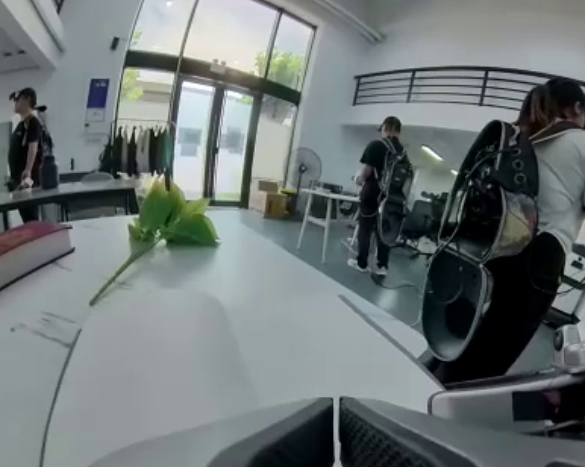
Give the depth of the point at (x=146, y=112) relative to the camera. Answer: around 3.6 meters
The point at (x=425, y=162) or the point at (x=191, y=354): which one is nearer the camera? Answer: the point at (x=191, y=354)
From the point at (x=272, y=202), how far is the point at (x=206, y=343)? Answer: around 4.4 meters
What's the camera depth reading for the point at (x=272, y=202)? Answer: around 4.6 meters
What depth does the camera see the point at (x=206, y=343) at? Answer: around 0.2 meters
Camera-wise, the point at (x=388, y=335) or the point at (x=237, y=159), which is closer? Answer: the point at (x=388, y=335)
